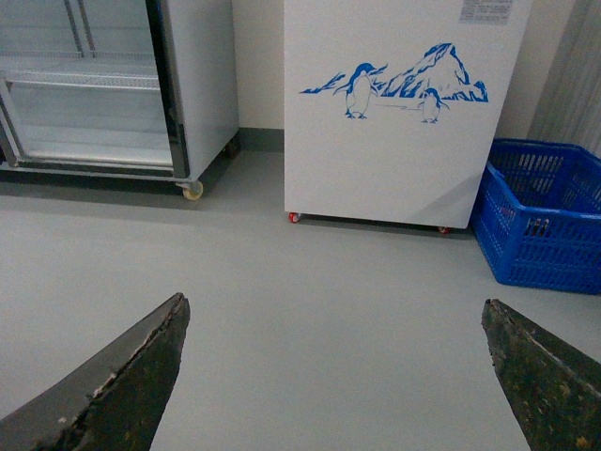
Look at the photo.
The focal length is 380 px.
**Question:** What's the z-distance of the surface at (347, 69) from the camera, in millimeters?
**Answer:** 790 millimeters

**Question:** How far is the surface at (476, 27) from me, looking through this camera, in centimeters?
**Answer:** 72.9 centimeters

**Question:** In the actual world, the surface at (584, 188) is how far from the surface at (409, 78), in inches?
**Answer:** 21.6 inches

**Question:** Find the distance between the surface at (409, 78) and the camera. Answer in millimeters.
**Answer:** 789 millimeters

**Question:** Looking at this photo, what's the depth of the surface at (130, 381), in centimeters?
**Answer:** 7.2 centimeters

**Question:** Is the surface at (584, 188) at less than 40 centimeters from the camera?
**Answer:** No

